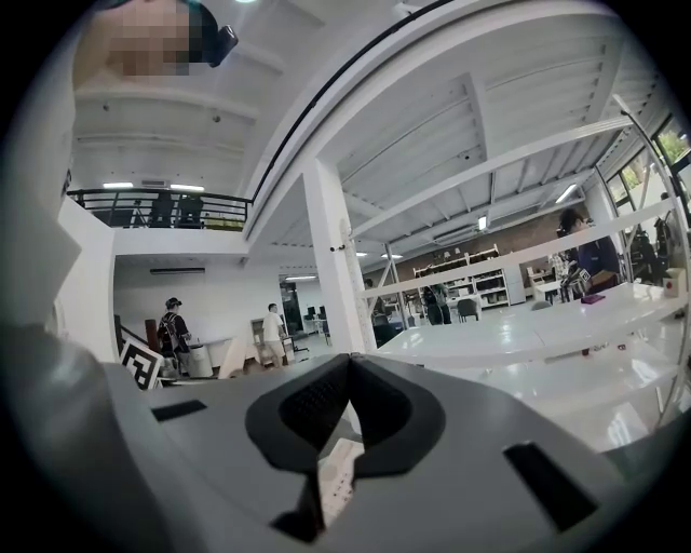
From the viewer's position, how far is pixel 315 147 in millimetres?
1200

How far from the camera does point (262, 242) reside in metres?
2.721

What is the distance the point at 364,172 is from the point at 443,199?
1.382 metres

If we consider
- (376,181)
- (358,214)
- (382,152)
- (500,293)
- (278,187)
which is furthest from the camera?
(500,293)

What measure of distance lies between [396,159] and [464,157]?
1016 mm

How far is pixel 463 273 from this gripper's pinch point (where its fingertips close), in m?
0.753

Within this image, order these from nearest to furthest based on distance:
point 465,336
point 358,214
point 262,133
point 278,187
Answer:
point 465,336 < point 278,187 < point 358,214 < point 262,133

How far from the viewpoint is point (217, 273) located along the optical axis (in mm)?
3324

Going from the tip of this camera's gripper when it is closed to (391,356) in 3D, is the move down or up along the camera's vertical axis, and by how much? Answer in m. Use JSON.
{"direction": "down", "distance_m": 0.463}

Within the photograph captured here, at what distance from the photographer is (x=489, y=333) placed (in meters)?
0.793

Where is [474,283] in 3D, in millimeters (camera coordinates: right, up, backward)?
(3737, -253, -4211)

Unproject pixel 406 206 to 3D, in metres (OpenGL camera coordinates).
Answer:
(0.307, 0.372, -0.825)

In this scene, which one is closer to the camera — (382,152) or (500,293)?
(382,152)

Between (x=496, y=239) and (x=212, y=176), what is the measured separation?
940.1cm

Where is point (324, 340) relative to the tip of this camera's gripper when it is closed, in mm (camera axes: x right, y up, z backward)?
(-888, -2246, -5334)

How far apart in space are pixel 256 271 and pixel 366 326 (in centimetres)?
396.5

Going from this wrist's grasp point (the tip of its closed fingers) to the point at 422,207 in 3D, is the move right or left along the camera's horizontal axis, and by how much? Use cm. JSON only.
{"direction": "right", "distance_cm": 43.5}

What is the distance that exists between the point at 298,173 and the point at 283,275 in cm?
385.1

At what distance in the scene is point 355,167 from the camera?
1.757m

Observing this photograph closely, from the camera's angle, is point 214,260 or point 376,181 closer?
point 376,181

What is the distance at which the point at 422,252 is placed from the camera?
16.111ft

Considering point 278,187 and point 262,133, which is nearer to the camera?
point 278,187

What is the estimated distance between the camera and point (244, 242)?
2.938 meters

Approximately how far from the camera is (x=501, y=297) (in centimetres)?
382.1

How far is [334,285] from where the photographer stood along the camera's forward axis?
1.104 meters

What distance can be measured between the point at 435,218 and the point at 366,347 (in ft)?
3.569

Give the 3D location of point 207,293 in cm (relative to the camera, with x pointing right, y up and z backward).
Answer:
(-331.9, -42.4, -309.1)
